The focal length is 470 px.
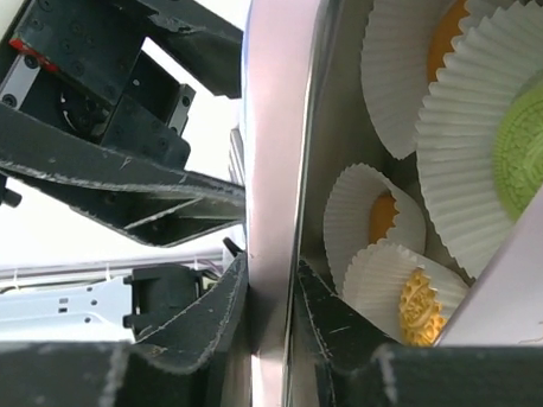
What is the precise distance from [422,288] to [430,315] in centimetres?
1.2

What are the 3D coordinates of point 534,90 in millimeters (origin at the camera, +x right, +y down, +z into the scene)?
(78, -34, 137)

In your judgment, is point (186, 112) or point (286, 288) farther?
point (186, 112)

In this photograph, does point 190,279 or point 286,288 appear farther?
point 190,279

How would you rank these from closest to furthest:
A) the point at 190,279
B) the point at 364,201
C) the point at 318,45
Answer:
the point at 318,45
the point at 364,201
the point at 190,279

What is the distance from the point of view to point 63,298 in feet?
1.52

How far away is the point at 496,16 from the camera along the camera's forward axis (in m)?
0.12

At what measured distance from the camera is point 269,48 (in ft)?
0.30

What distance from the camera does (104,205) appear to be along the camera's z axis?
204mm

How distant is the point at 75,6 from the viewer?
20.1 cm

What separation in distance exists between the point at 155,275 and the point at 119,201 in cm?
30.4

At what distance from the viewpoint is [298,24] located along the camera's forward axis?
0.297ft

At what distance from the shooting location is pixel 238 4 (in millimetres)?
607

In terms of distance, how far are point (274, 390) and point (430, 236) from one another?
10.8cm

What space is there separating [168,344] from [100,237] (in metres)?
0.79

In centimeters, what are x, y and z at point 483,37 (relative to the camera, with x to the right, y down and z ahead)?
(5.9, -4.6, 12.8)

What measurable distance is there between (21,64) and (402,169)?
173 millimetres

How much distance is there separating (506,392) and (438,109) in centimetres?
12.9

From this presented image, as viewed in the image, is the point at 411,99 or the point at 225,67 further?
the point at 225,67

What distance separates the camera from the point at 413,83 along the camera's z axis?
0.20 meters

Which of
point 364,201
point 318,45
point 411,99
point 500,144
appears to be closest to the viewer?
point 318,45

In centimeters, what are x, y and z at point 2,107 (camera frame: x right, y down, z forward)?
(-9.8, -3.5, 16.8)

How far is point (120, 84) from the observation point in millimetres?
213
